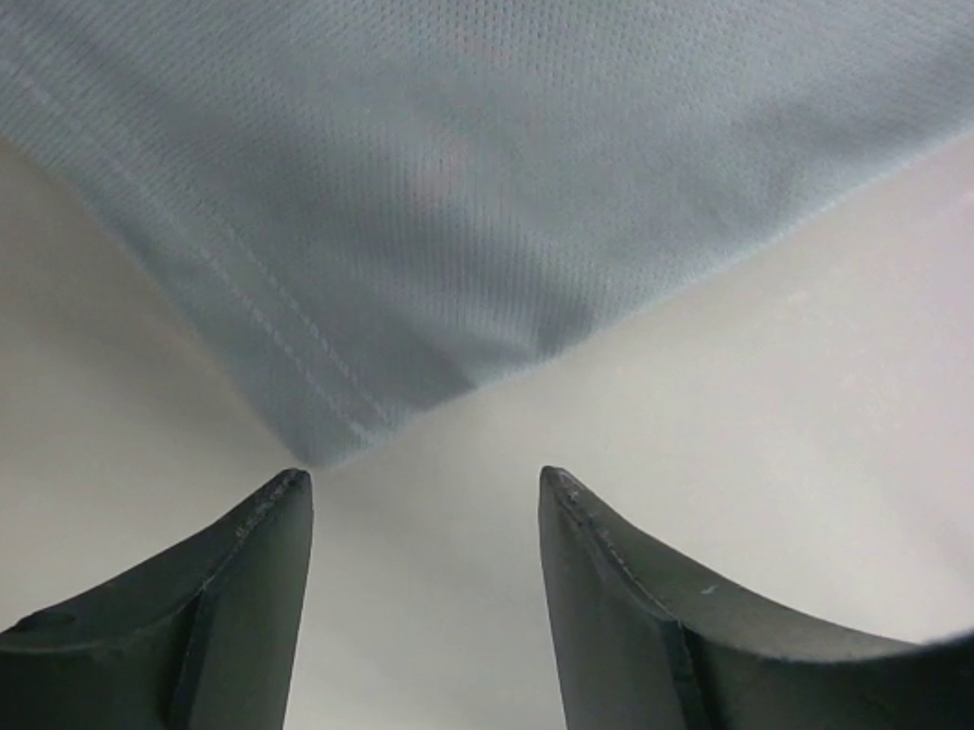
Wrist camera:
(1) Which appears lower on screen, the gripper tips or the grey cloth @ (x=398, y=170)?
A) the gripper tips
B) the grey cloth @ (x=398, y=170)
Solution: A
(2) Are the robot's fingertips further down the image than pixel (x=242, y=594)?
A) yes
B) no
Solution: B
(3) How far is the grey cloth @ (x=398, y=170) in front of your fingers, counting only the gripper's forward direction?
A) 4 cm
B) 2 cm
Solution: A
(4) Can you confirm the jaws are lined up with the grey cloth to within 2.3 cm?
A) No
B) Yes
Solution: A
